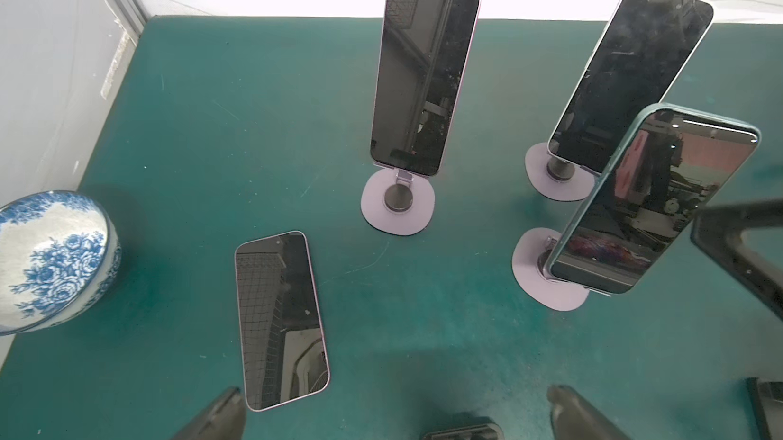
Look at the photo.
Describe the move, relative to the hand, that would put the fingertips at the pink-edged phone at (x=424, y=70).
right by 1.9cm, then up by 7.9cm, then forward by 18.5cm
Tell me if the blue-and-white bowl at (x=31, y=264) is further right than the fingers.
nope
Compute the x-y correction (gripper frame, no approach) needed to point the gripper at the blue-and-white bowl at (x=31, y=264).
left by 34.0cm, then down by 7.5cm
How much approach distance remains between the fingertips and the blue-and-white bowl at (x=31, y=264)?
18.6cm
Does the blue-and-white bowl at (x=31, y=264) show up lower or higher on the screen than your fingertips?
higher
